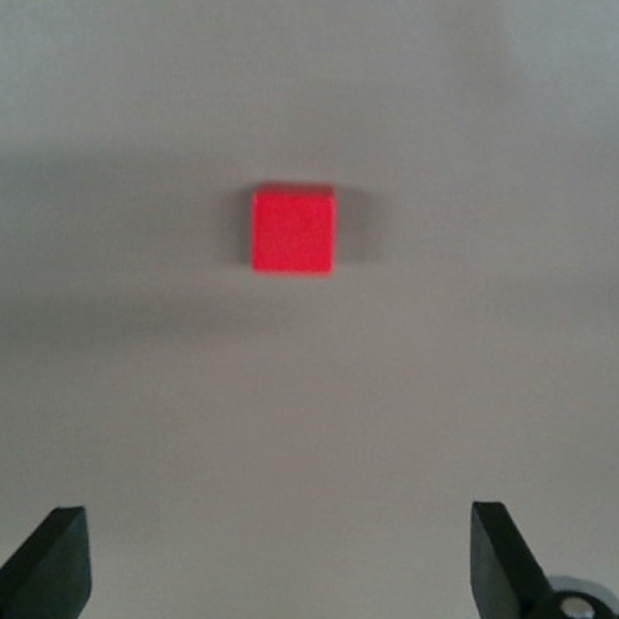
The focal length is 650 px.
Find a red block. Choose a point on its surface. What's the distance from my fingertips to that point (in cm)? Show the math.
Where the fingertips would meet: at (283, 517), depth ≈ 16.4 cm
Red block: at (292, 229), depth ≈ 38.5 cm
Forward = object depth - fingertip depth = 38.5 - 16.4 = 22.1 cm
Right of the fingertips ≈ -0.8 cm
Down from the fingertips ≈ -8.8 cm
Distance = √(forward² + right² + down²) = √(22.1² + (-0.8)² + (-8.8)²) = 23.8 cm
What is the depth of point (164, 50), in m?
0.395
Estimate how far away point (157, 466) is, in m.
0.483
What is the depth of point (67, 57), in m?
0.396
